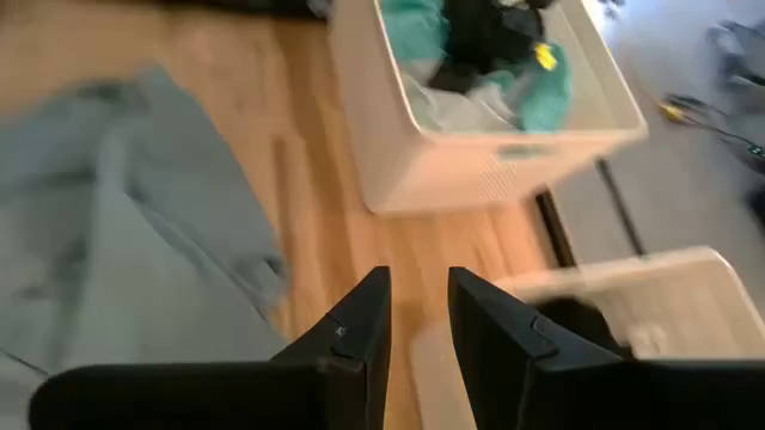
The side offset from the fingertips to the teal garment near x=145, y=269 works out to 25 centimetres to the left.
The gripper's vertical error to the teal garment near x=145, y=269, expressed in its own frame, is 12 centimetres down.
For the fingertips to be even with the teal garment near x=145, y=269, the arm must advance 24 centimetres.
